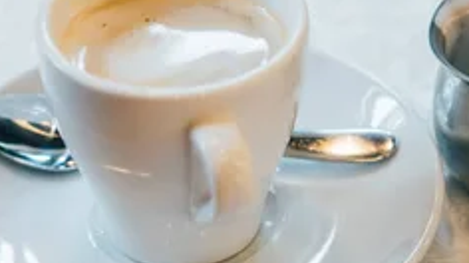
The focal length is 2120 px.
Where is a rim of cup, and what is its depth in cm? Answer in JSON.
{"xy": [171, 90], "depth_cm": 54.4}
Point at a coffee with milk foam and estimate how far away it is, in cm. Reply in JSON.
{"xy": [171, 36], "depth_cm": 58.7}
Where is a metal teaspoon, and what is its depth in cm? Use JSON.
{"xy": [50, 154], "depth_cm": 62.0}
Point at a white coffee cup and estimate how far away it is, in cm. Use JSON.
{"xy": [177, 134], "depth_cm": 54.8}
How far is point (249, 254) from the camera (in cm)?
58.9
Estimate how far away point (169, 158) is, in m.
0.554
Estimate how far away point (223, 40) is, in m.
0.586
